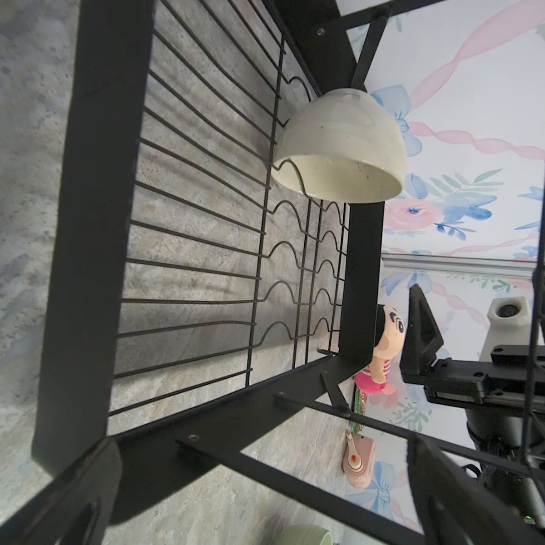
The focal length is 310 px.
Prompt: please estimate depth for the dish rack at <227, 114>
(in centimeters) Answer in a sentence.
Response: The distance from the camera to the dish rack at <227, 114> is 22.4 cm.

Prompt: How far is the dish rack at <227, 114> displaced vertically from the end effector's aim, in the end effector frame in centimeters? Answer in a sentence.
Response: Viewed through the wrist-mounted camera, the dish rack at <227, 114> is displaced vertically from the gripper's boresight by 8.7 cm up.

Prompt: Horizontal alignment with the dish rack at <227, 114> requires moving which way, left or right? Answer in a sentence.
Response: The dish rack at <227, 114> is positioned to the gripper's left.

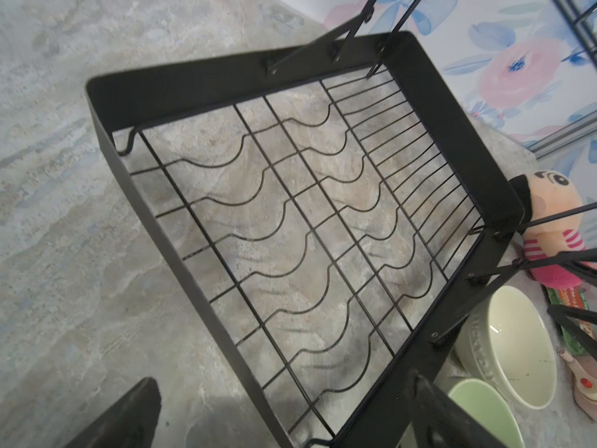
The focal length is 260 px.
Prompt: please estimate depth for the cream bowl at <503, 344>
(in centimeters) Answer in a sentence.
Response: The distance from the camera to the cream bowl at <503, 344> is 31.2 cm.

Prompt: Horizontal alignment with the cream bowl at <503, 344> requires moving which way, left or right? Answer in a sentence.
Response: The cream bowl at <503, 344> is positioned to the gripper's right.

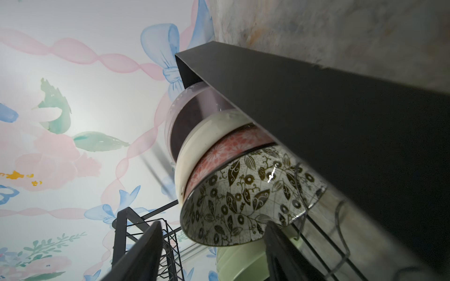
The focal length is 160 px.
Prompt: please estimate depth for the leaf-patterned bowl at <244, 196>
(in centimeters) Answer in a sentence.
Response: The distance from the camera to the leaf-patterned bowl at <244, 196> is 16.1 cm.

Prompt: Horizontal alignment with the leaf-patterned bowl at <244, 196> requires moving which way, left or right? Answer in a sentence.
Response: The leaf-patterned bowl at <244, 196> is positioned to the gripper's right.

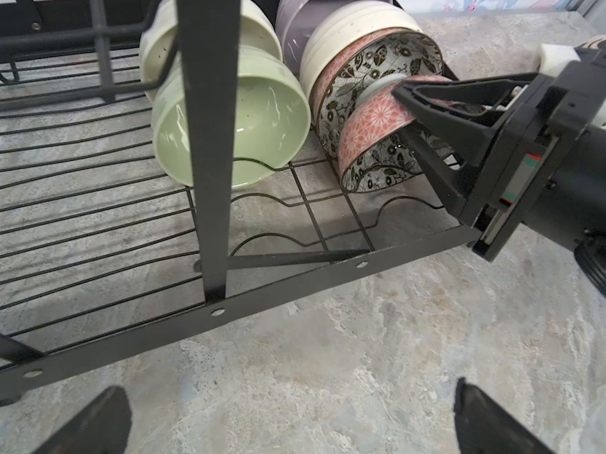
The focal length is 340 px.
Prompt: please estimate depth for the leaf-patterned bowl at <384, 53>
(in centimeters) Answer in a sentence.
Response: The distance from the camera to the leaf-patterned bowl at <384, 53> is 30.3 cm.

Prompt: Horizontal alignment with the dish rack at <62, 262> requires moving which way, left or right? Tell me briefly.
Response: The dish rack is positioned to the gripper's left.

